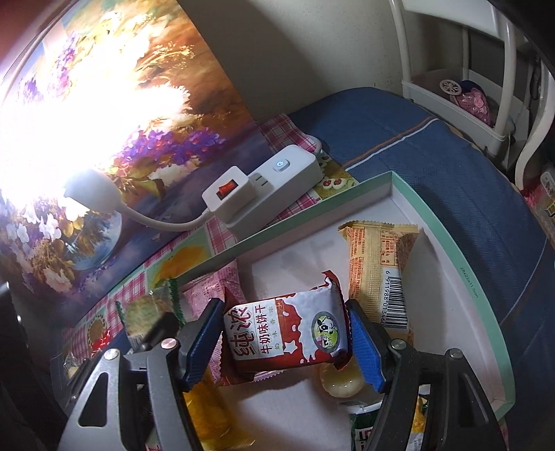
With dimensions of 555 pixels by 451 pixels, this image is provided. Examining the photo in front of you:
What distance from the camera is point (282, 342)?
98 millimetres

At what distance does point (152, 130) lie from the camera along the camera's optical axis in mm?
174

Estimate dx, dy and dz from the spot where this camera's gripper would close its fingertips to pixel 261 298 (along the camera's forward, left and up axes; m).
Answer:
(0.053, 0.018, -0.012)

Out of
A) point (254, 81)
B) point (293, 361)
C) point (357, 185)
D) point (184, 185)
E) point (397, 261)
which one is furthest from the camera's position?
point (254, 81)

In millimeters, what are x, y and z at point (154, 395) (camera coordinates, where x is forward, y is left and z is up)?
(44, 39, -46)

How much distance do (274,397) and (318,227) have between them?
0.499 feet

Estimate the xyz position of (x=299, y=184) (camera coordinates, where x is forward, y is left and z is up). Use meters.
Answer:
(0.208, -0.018, 0.060)

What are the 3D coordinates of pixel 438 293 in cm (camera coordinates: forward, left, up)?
(13.2, -12.5, -3.9)

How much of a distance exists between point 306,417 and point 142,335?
14.8cm

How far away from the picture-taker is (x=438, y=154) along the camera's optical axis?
184 millimetres

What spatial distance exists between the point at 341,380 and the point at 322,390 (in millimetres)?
44

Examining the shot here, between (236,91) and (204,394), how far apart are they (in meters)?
0.289

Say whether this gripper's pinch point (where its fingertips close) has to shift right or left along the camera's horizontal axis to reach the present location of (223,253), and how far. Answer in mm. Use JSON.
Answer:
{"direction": "left", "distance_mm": 53}

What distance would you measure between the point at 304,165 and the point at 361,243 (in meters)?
0.106

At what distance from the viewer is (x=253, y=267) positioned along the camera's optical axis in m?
0.199

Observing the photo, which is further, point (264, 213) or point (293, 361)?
point (264, 213)

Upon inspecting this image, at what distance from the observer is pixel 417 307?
0.135 meters

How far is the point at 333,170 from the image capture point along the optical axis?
0.223 metres

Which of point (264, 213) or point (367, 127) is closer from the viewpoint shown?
point (264, 213)

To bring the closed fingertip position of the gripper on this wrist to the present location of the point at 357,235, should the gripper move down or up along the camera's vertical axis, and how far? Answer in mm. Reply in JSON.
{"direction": "up", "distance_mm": 43}

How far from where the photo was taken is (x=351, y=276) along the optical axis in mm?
130

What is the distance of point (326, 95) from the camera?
0.304 metres

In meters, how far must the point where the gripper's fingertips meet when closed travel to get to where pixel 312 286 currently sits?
0.049

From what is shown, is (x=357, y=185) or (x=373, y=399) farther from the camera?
(x=357, y=185)

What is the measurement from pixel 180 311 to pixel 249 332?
9.3cm

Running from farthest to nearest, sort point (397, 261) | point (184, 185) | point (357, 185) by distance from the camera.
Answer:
point (184, 185) > point (357, 185) > point (397, 261)

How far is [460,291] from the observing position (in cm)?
12.1
